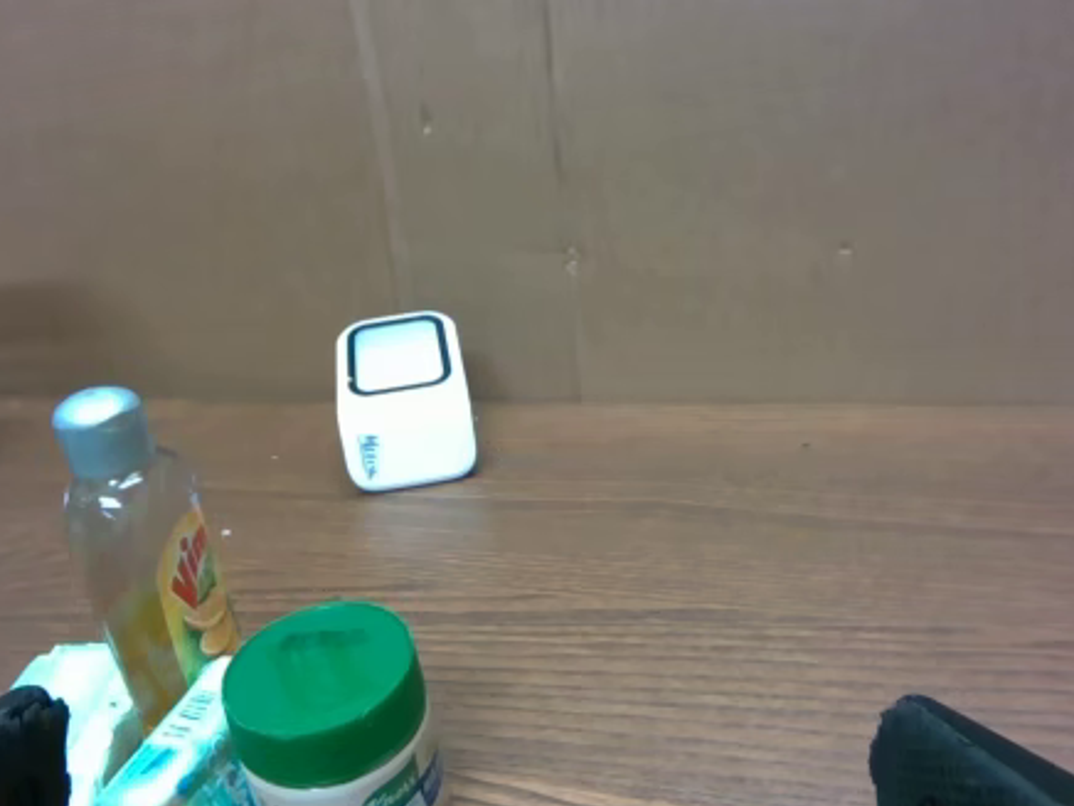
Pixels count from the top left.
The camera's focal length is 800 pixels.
[request] If the robot shifts sideways to the camera's right, does it go away from or toward the jar?
1) away from 2) toward
[reply] 1)
[request] Is this statement false or true: the jar is not to the right of the yellow bottle @ (144, 553)?
1) true 2) false
[reply] 2)
[request] Trimming the image from the bottom edge upward, which of the yellow bottle @ (144, 553) or the jar stays visible longer?
1) the jar 2) the yellow bottle
[reply] 2)
